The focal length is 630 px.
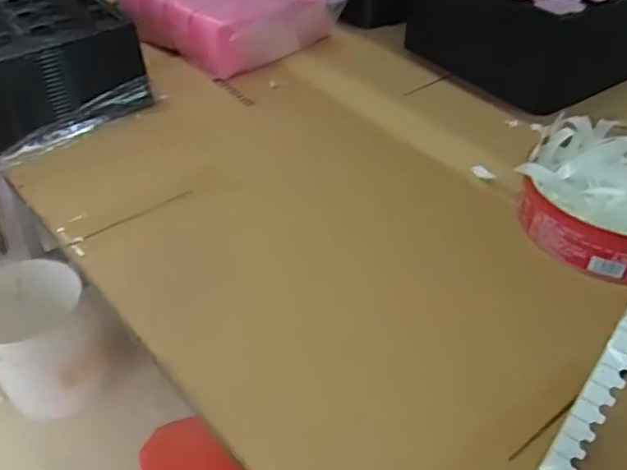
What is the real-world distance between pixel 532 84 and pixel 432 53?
227 millimetres

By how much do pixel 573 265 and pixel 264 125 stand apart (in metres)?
0.558

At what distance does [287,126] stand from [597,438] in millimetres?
704

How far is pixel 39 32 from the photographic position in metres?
1.043

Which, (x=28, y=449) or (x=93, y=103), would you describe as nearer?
(x=93, y=103)

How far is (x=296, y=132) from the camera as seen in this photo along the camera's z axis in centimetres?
109.4

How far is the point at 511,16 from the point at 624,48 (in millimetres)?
274

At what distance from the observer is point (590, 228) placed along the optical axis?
33.08 inches

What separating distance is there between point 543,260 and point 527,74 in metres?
0.494

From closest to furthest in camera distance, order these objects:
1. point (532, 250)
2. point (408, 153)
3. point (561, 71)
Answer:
point (532, 250) < point (408, 153) < point (561, 71)

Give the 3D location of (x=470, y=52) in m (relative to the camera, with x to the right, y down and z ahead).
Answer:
(0.311, -0.362, 1.281)

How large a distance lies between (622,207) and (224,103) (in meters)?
0.675

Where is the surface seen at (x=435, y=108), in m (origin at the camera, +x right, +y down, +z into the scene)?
(0.232, -0.242, 1.227)

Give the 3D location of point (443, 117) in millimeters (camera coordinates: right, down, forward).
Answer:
(245, -222, 1215)

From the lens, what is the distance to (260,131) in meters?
1.103

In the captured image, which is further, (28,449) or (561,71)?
(28,449)

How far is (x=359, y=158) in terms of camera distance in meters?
1.014

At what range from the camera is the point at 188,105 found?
114.7cm

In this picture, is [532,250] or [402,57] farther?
[402,57]

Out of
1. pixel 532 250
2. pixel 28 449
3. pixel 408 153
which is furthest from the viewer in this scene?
pixel 28 449

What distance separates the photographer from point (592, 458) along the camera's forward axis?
2.049 feet

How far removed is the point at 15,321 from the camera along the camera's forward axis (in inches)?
65.75

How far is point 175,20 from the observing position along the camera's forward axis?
48.57 inches
